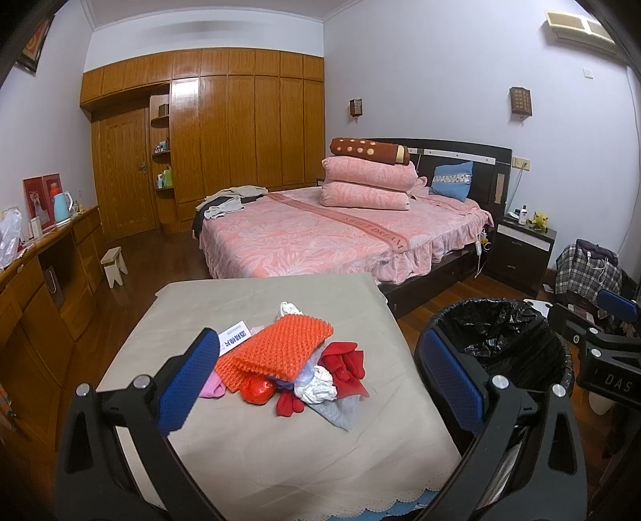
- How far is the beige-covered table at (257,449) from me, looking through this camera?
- About 9.5in from the camera.
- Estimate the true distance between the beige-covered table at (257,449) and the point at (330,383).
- Just about 5.4in.
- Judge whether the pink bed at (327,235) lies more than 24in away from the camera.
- Yes
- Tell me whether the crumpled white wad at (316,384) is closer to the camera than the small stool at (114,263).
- Yes
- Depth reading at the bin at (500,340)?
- That's 18.2in.
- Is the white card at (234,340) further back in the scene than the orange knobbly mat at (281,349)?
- Yes
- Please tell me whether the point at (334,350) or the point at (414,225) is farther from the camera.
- The point at (414,225) sits farther back.
